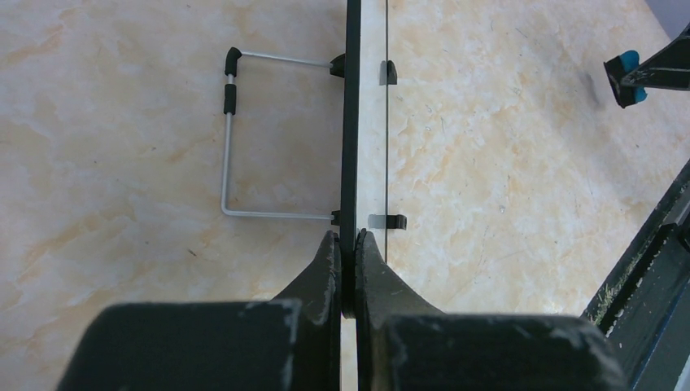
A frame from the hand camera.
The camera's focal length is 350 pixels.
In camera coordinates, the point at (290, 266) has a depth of 31 cm.
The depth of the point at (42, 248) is 25 cm.
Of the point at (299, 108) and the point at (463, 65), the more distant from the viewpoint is the point at (463, 65).
